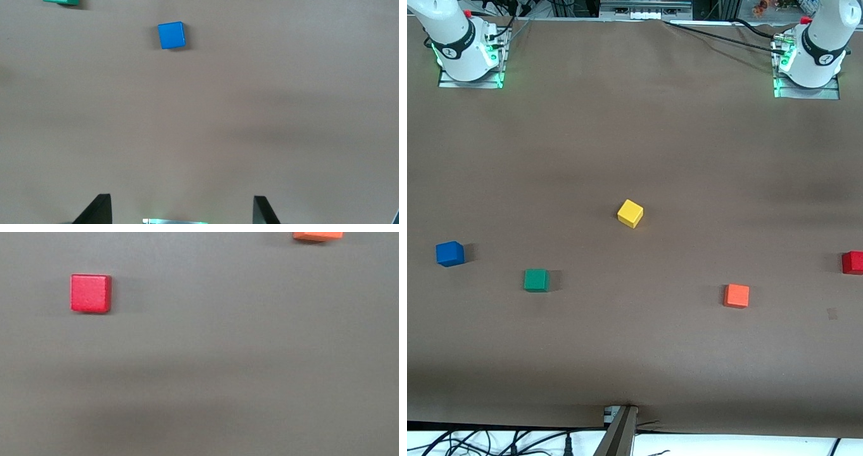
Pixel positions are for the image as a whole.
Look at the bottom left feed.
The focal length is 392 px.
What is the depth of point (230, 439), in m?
0.60
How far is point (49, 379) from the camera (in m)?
0.59
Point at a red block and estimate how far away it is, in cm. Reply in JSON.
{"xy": [91, 293], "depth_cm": 52.0}
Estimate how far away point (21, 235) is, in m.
0.56
